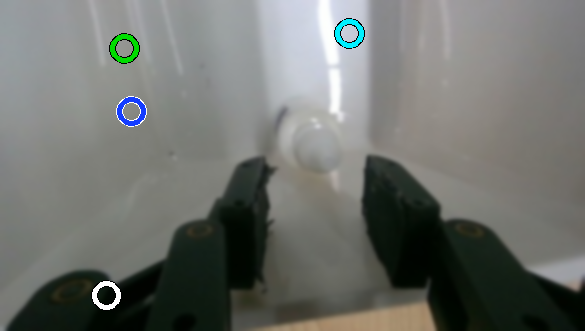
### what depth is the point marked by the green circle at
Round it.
6 inches.

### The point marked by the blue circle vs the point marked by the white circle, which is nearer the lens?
The point marked by the white circle.

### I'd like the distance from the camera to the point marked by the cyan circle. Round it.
7 inches.

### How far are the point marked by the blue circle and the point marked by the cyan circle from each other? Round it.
5 inches.

